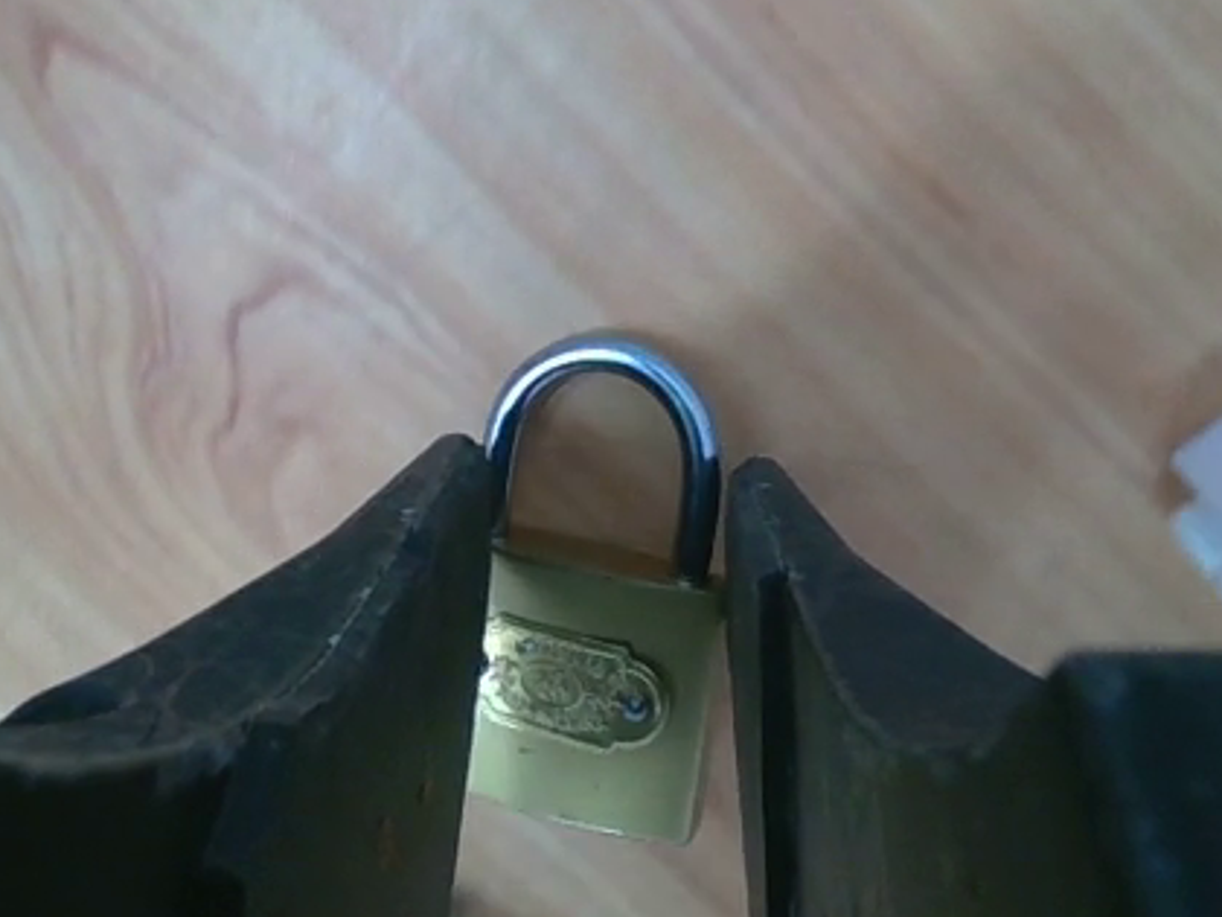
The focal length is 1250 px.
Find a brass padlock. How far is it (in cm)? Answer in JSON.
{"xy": [603, 630], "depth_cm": 15.4}
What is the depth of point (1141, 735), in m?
0.033
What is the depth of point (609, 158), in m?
0.149
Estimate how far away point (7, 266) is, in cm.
16.1
